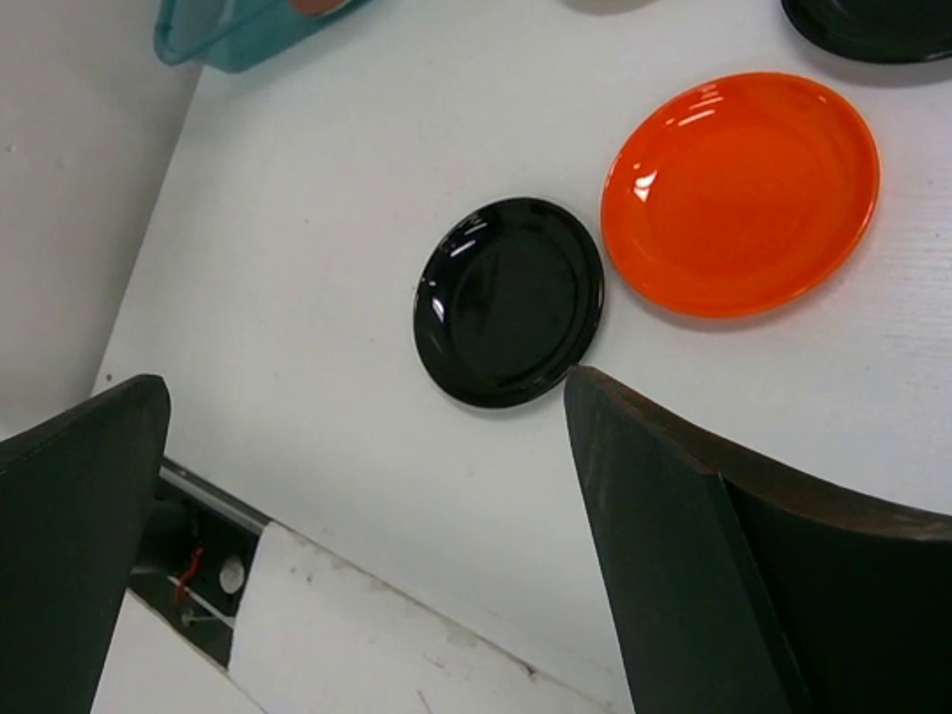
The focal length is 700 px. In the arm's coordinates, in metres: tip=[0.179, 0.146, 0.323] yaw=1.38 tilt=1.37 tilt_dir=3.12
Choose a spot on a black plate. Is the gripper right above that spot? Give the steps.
Black plate: pixel (511, 288)
Going straight down, the gripper lands at: (753, 517)
Error right in the picture ≈ -0.124 m
Error up in the picture ≈ 0.166 m
Picture right, in the arm's axes = (cos(yaw), sin(yaw)) = (cos(1.38), sin(1.38)) = (0.190, 0.982)
Picture up, in the arm's axes = (-sin(yaw), cos(yaw)) = (-0.982, 0.190)
Move = error right × picture right + error up × picture up = -0.124 × (0.190, 0.982) + 0.166 × (-0.982, 0.190) = (-0.187, -0.090) m
Target = tip + move = (0.179, 0.146) + (-0.187, -0.090) = (-0.008, 0.056) m
Distance to move = √((-0.187)² + (-0.090)²) = 0.208 m
Lined up (within 0.02 m)? 0.208 ≥ 0.02, so no
